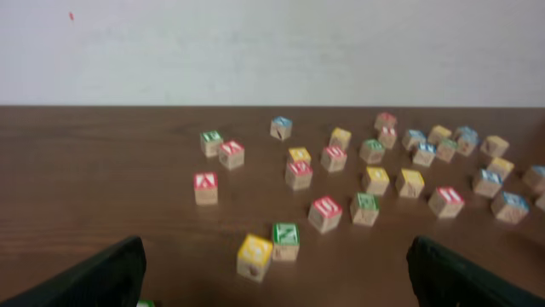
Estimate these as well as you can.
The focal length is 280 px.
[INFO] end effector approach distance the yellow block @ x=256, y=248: 151 millimeters
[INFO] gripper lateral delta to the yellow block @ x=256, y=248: left 19 millimeters
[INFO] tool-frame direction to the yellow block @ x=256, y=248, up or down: down
